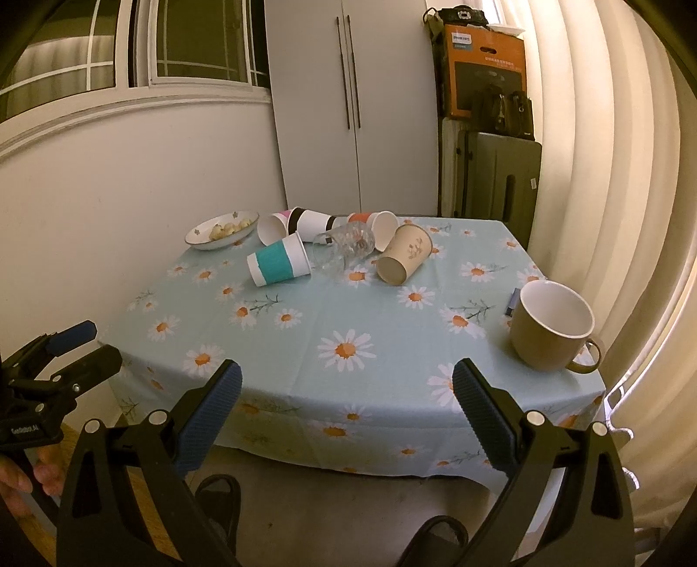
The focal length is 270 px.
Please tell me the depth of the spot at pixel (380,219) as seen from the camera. ~457 mm
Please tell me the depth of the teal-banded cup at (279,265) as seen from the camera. ~400 mm
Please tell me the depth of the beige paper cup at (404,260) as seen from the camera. ~372 mm
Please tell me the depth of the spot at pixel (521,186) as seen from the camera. ~950 mm
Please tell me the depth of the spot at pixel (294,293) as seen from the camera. ~407 mm
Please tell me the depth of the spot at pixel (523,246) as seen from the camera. ~1108 mm
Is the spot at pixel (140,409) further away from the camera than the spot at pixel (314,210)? No
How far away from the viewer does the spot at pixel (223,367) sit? ~98 mm
